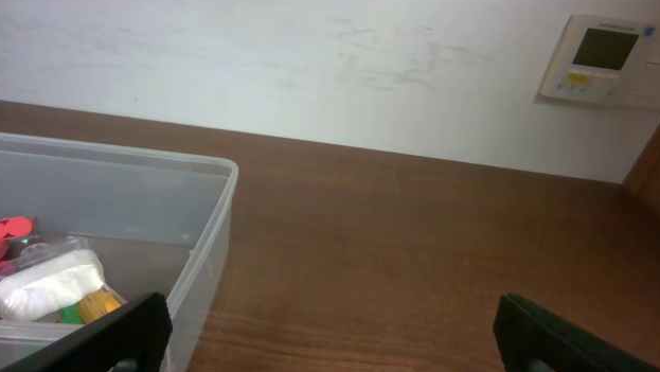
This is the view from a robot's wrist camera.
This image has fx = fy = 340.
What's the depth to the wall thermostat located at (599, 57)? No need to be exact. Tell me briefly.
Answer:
About 52 cm from the camera.
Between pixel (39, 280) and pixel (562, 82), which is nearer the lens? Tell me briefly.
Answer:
That's pixel (39, 280).
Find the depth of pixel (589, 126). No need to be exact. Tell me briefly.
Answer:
Approximately 59 cm.
